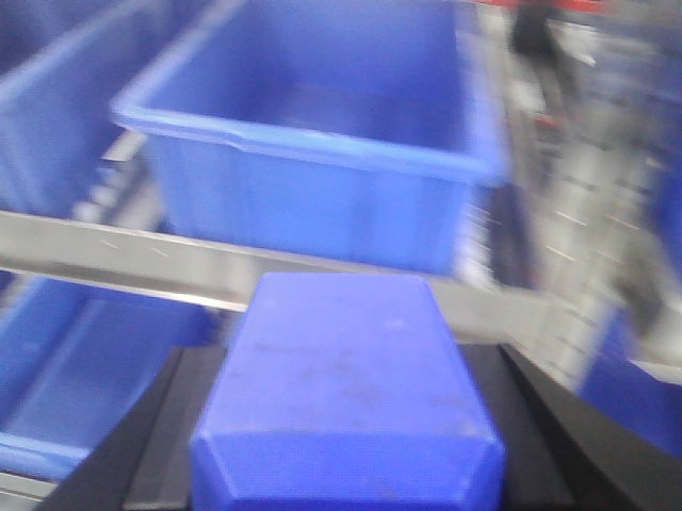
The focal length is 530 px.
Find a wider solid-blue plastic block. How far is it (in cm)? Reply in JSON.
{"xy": [342, 374], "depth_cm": 8.3}
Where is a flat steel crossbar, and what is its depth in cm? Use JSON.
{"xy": [107, 250], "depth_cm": 58.8}
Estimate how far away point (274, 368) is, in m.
0.084
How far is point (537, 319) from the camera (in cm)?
55.4
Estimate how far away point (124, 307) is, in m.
1.020
